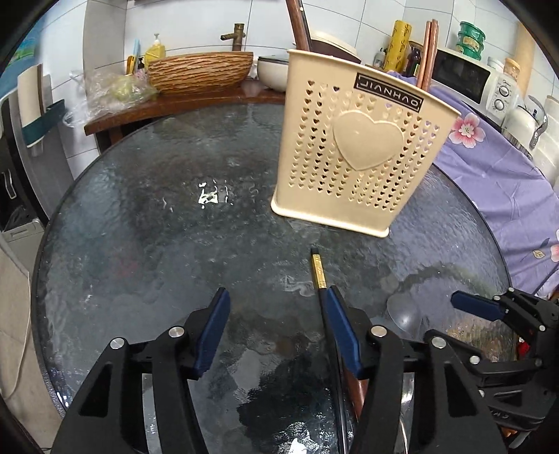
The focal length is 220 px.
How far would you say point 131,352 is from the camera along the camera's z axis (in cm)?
6.1

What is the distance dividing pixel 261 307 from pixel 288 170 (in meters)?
0.116

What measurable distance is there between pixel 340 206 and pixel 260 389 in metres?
0.171

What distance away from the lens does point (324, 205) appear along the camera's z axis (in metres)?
0.204

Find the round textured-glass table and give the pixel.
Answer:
[140, 226]

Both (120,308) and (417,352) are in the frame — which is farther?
(120,308)

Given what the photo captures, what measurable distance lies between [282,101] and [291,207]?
0.534m

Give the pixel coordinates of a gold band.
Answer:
[318, 270]

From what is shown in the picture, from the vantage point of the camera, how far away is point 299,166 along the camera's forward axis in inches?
6.93

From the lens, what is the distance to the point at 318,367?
128 mm

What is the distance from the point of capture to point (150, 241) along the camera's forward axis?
0.177 meters

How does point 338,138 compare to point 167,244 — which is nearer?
point 338,138

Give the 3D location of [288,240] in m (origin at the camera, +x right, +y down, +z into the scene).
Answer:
(0.009, 0.005, 0.201)

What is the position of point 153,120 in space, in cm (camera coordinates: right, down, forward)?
(-38.5, -35.2, 50.6)

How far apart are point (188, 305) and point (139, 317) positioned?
4.4cm

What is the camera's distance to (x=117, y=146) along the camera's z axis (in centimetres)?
29.7

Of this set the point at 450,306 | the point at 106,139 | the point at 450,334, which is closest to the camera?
the point at 450,334

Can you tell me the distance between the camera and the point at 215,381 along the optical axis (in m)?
0.113

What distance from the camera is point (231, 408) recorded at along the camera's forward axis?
102 millimetres

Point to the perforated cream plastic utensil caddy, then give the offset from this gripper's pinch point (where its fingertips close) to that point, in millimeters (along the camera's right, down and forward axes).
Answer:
(360, 147), offset (63, -103, 18)
